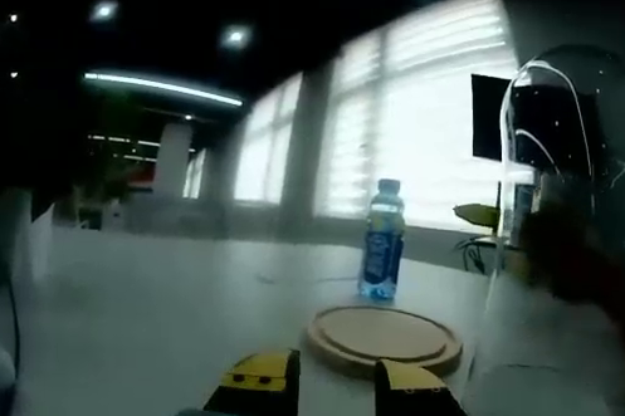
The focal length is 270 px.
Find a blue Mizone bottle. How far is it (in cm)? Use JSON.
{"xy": [381, 240], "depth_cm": 44.9}
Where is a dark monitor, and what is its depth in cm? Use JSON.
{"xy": [492, 118], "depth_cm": 86.9}
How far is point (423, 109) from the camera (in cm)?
162.6
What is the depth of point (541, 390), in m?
0.167
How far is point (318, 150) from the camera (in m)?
2.442
